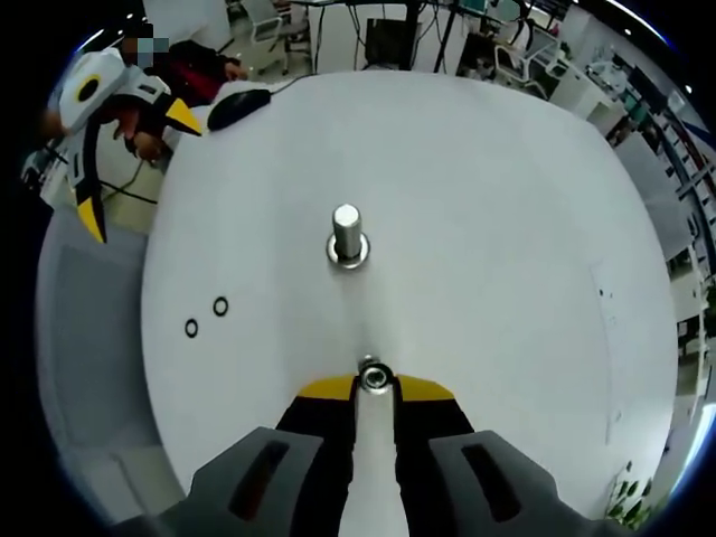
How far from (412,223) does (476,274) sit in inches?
3.08

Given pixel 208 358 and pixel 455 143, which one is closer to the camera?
pixel 208 358

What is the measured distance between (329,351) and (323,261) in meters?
0.077

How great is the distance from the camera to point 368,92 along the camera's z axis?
291mm

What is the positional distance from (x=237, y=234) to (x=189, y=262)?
0.211 ft

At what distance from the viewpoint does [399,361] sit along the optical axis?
0.596 feet

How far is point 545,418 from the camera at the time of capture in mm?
163

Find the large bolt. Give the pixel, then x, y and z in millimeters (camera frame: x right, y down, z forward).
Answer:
[348,235], at (-11, -25, 153)

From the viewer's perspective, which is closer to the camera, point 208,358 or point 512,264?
point 208,358

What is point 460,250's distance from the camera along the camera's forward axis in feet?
0.703

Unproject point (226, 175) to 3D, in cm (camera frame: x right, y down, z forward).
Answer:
(-16.8, -11.9, 23.3)

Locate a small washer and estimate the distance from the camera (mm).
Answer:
(375, 377), 117 mm

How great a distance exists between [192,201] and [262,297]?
0.529 ft

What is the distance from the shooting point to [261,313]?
7.41 inches

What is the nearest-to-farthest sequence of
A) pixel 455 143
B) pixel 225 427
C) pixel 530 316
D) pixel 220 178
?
pixel 225 427, pixel 530 316, pixel 220 178, pixel 455 143

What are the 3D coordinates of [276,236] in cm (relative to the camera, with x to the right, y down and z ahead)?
(-8.4, -3.5, 21.0)

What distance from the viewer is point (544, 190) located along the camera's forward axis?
0.252 metres

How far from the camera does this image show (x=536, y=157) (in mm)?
275

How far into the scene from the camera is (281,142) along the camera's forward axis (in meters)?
0.249
